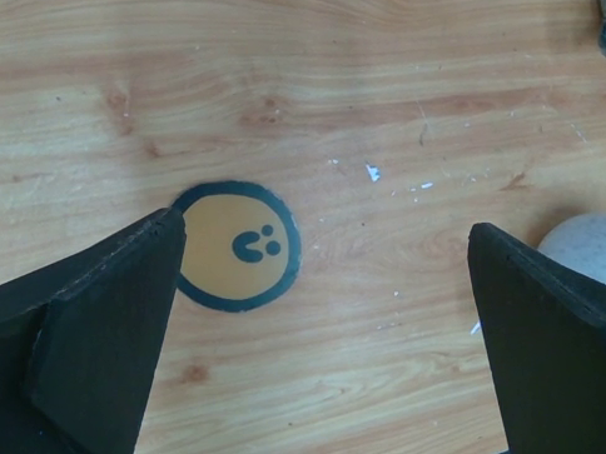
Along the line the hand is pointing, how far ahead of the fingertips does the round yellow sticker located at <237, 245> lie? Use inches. 3.8 in
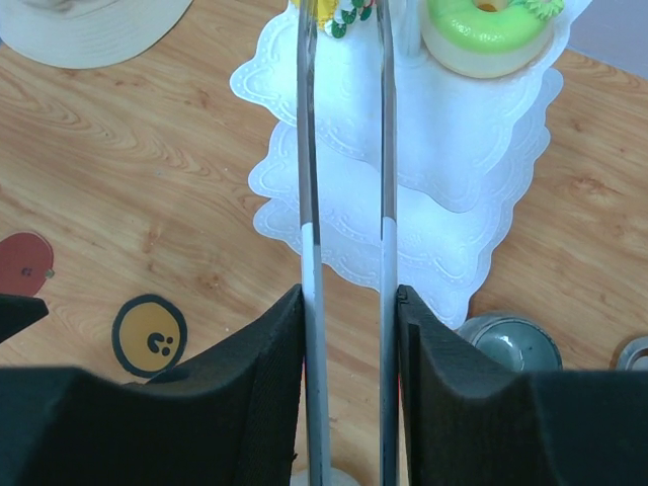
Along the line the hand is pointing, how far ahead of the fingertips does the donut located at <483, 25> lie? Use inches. 5.4 in
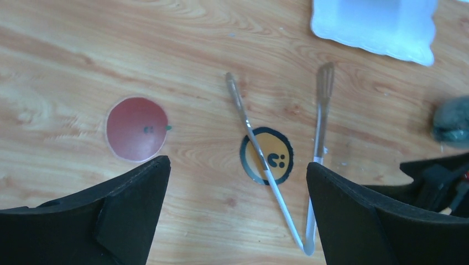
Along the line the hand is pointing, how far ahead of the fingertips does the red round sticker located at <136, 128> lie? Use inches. 5.0 in
